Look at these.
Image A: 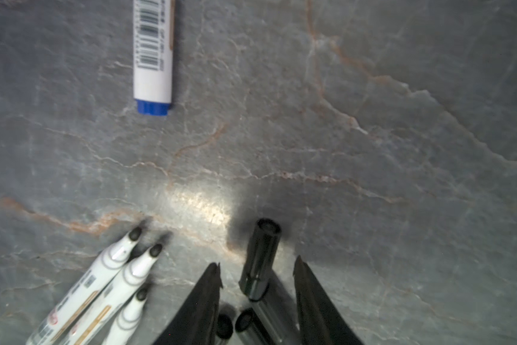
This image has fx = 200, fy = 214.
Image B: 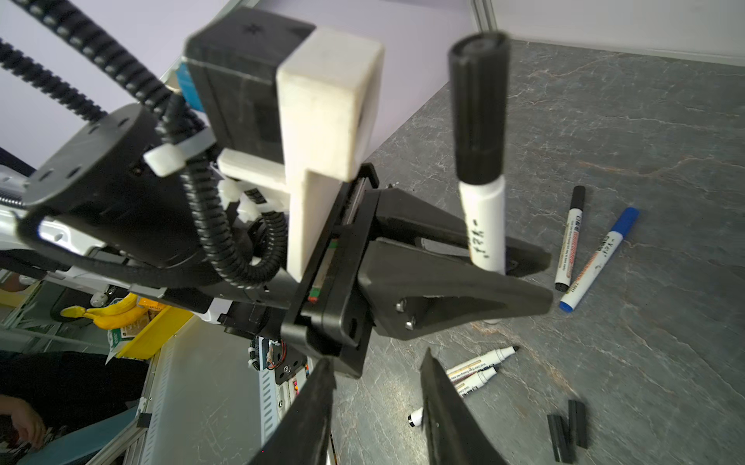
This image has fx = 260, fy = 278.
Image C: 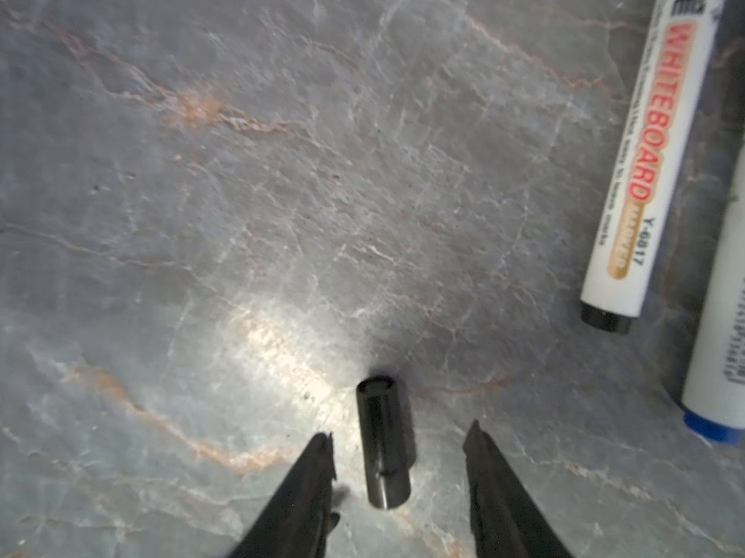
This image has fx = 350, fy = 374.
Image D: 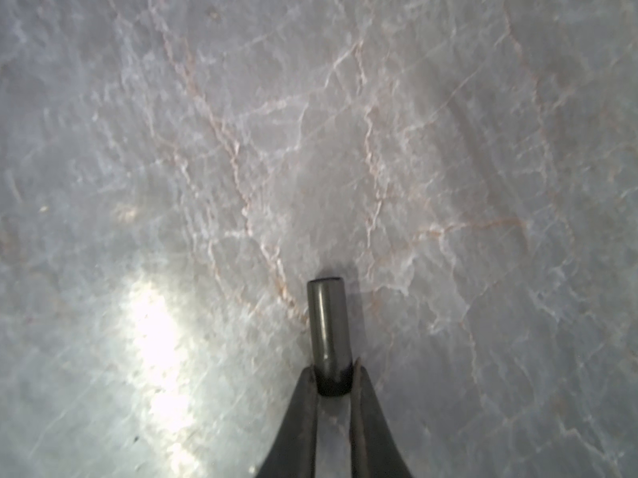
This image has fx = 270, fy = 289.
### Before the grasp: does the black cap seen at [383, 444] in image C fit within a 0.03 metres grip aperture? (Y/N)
Y

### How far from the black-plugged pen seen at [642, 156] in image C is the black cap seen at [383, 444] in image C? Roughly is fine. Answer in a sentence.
The distance of the black cap seen at [383, 444] in image C from the black-plugged pen seen at [642, 156] in image C is about 0.10 metres.

